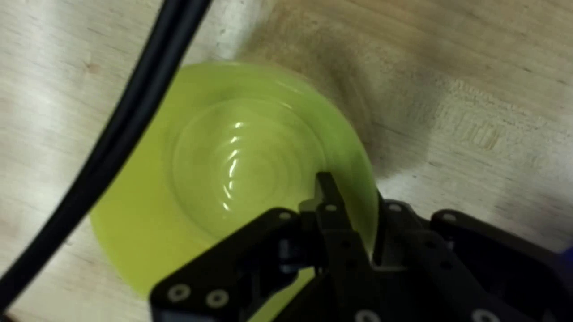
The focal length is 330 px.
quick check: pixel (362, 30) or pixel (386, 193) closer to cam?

Pixel (362, 30).

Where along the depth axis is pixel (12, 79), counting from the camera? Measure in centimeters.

16.4 centimeters.

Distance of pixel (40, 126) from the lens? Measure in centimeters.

17.2 centimeters.

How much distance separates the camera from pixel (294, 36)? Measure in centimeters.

15.2 centimeters.

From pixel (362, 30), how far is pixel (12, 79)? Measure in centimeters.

17.3 centimeters.

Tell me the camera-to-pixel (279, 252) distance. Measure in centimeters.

11.8 centimeters.

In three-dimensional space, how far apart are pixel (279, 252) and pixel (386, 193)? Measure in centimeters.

8.2 centimeters.

